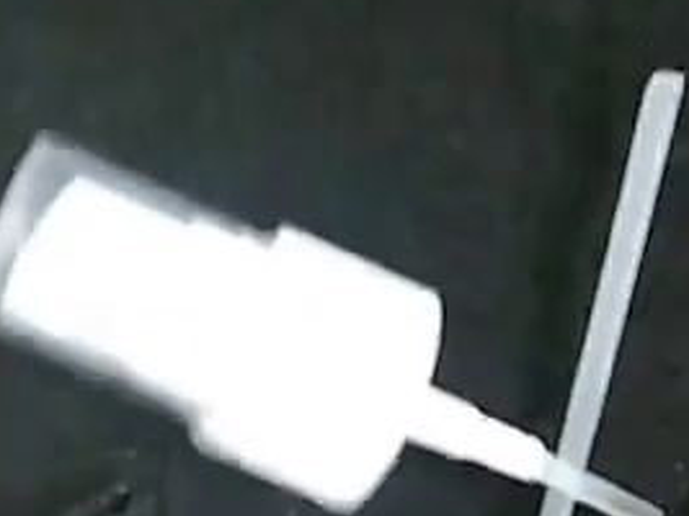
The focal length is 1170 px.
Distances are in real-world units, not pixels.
What's the as-the-crow-flies distance from the point at column 633, row 370 to the point at column 367, row 365?
about 29 mm
I want to know how far the point at column 491, row 504 is from the camera.
about 132 mm
Depth reading at the point at column 367, row 365?
about 123 mm
Say the depth of the point at column 323, row 316.
about 122 mm
